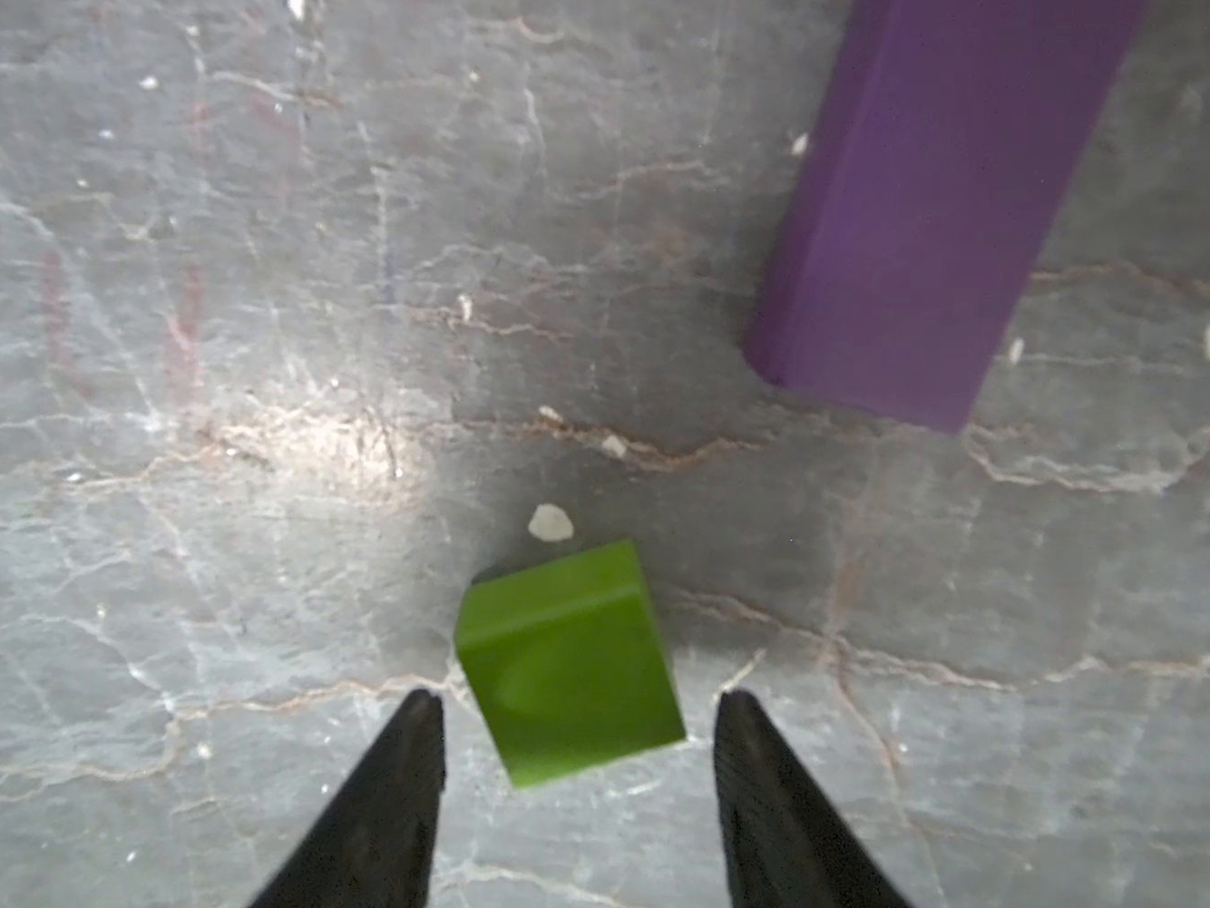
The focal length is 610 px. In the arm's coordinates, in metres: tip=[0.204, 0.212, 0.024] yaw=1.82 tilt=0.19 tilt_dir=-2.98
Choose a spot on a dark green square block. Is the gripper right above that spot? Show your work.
Dark green square block: at (557, 627)
Spot straight below the gripper: (597, 706)
Gap right in the picture ~ -0.006 m
Gap up in the picture ~ 0.014 m
Picture right, in the arm's axes = (cos(yaw), sin(yaw)) = (cos(1.82), sin(1.82)) = (-0.247, 0.969)
Picture up, in the arm's axes = (-sin(yaw), cos(yaw)) = (-0.969, -0.247)
Move = gap right * picture right + gap up * picture up = -0.006 * (-0.247, 0.969) + 0.014 * (-0.969, -0.247) = (-0.012, -0.009) m
Target = tip + move = (0.204, 0.212) + (-0.012, -0.009) = (0.192, 0.203) m
Length of the move = sqrt((-0.012)**2 + (-0.009)**2) = 0.015 m
Lined up (within 0.02 m)? 0.015 < 0.02, so yes
